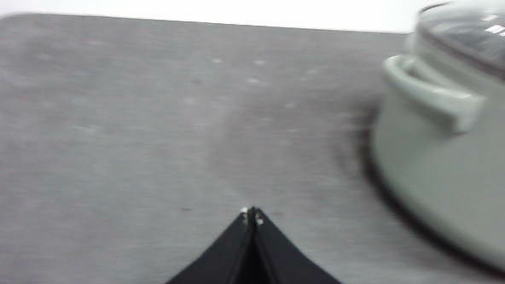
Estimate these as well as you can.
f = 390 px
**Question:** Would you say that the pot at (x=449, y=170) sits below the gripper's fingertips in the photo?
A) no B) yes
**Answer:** A

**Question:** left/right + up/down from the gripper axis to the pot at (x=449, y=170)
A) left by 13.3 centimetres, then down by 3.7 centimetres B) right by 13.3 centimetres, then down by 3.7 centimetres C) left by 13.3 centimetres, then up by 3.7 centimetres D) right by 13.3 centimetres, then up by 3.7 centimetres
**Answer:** B

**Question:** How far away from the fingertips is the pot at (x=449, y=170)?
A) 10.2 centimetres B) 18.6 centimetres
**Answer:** B

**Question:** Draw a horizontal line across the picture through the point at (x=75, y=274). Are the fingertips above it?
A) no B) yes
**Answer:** B

